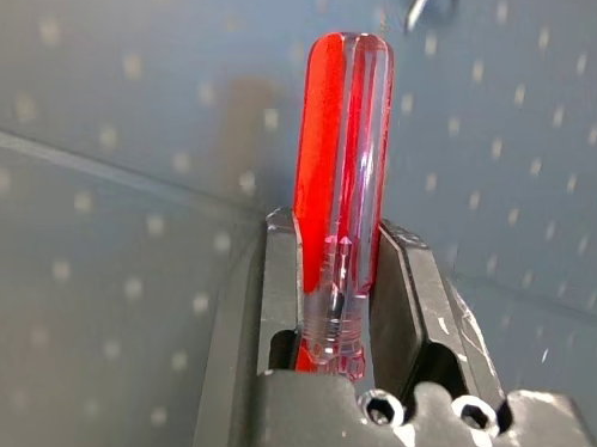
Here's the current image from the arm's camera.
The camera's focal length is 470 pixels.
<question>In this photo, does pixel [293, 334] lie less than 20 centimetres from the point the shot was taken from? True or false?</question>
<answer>true</answer>
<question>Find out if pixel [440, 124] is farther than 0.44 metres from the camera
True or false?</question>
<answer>false</answer>
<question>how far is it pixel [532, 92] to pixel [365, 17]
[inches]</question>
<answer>3.2 inches</answer>
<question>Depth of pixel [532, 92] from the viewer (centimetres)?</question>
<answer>19.7 centimetres</answer>
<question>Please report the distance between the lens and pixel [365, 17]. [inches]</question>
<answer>6.7 inches</answer>
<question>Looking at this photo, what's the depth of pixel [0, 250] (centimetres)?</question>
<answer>15.5 centimetres</answer>
